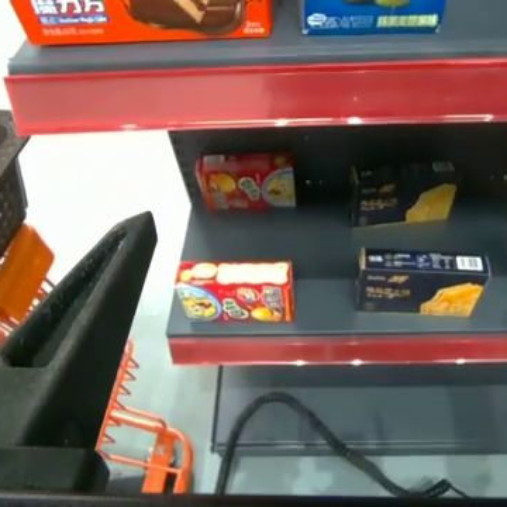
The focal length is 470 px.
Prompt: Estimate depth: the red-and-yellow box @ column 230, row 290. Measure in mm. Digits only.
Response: 601

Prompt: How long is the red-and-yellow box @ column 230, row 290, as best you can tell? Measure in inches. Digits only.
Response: 5.9

